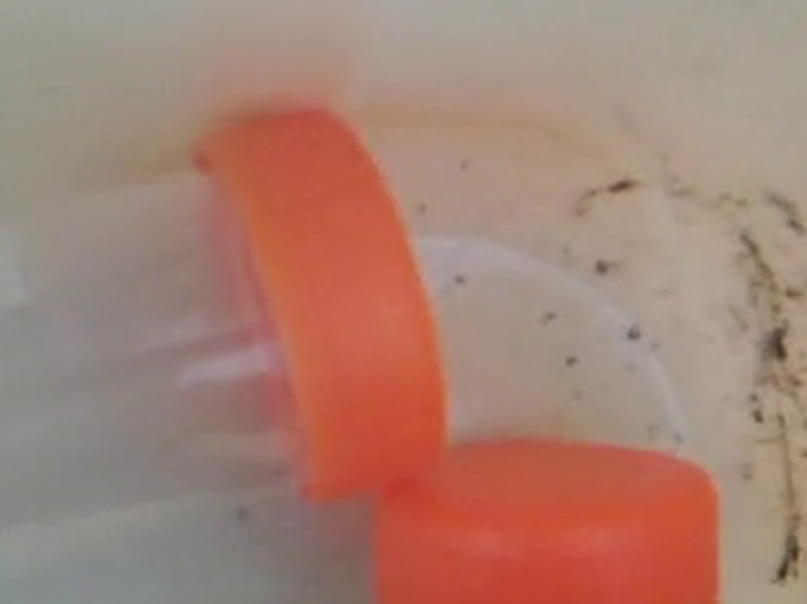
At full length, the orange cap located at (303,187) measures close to 3.3 cm.
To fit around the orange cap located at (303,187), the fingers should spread 1.3 cm.
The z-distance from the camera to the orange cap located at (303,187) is 9.5 cm.
